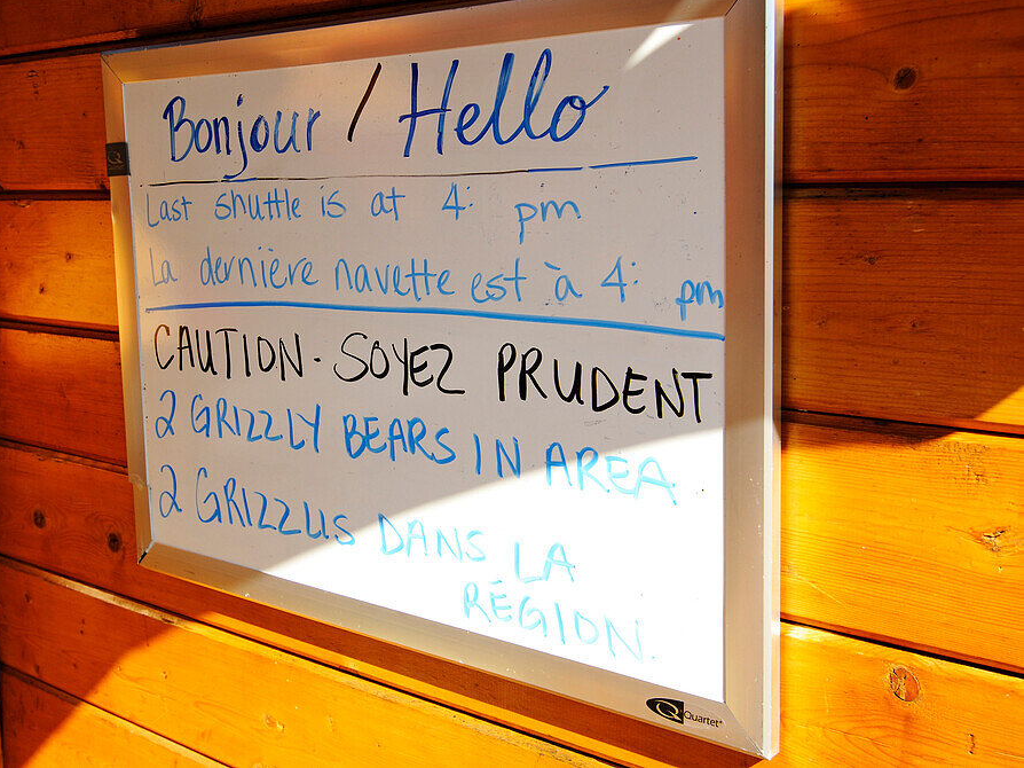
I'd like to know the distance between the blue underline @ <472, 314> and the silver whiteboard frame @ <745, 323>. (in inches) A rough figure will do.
About 8 in
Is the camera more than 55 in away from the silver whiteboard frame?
No
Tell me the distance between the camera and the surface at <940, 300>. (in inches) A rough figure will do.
About 30 in
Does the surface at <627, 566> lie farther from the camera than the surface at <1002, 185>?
Yes
